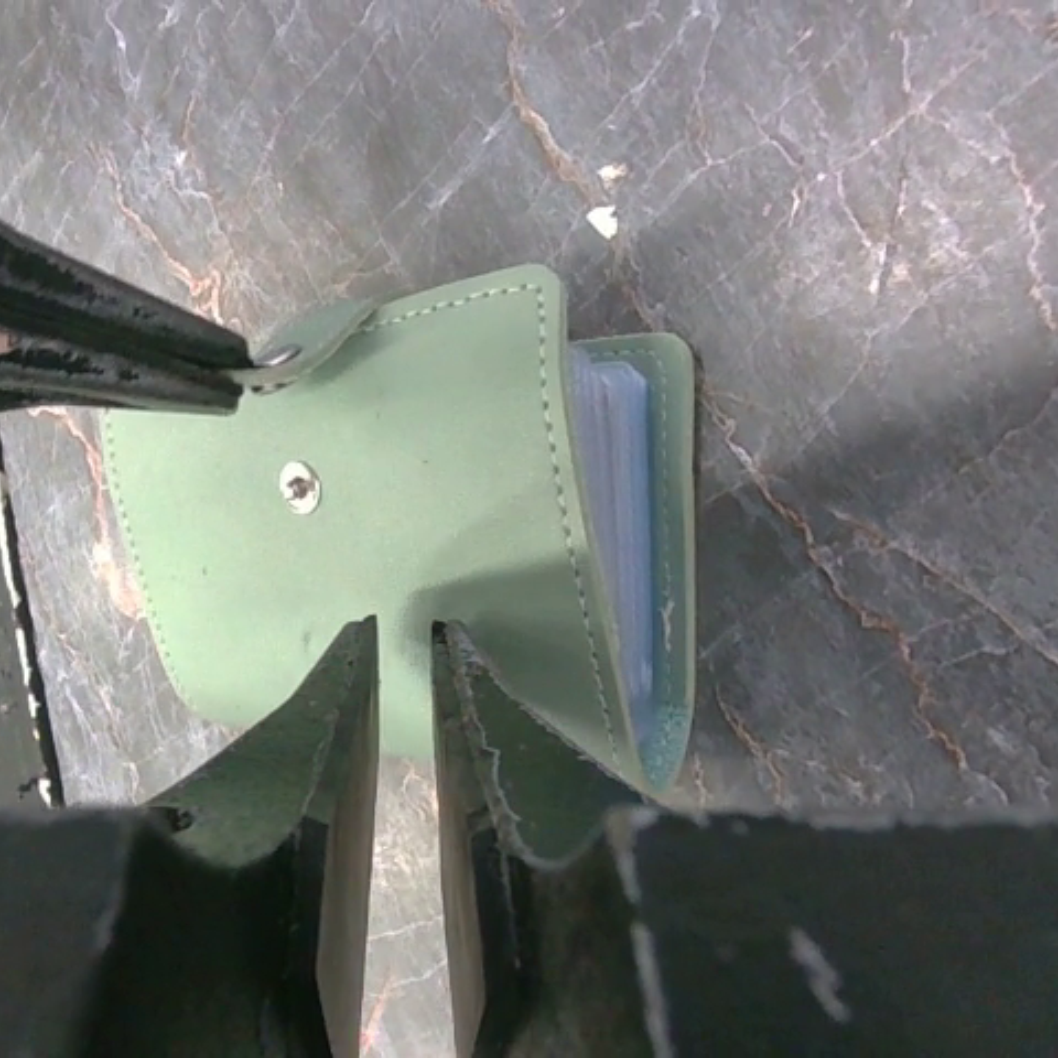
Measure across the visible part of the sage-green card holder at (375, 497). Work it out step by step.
Physical size ≈ 7.9 cm
Edges: (398, 300), (398, 752)
Size in pixels = 752 − 300 = 452 px
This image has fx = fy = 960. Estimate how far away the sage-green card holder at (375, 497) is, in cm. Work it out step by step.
Depth = focal length × physical size ÷ size in pixels = 960 × 7.9 ÷ 452 = 16.8 cm
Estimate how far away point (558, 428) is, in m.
0.135
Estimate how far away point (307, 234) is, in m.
0.204
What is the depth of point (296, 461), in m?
0.165
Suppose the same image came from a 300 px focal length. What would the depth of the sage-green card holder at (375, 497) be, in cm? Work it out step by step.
Depth = focal length × physical size ÷ size in pixels = 300 × 7.9 ÷ 452 = 5.2 cm
